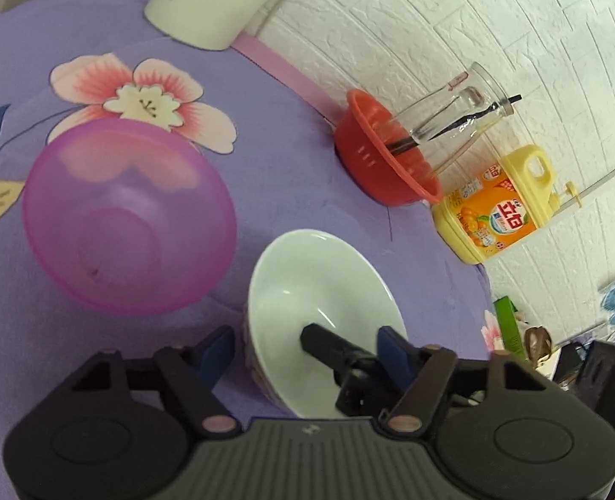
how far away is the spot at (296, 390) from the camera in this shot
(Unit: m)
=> 0.154 m
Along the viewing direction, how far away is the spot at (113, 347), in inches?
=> 4.7 in
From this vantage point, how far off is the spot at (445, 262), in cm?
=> 45.7 cm
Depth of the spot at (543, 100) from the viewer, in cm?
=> 38.6 cm
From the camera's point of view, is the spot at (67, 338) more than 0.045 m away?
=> yes
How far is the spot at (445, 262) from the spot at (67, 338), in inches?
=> 18.7 in
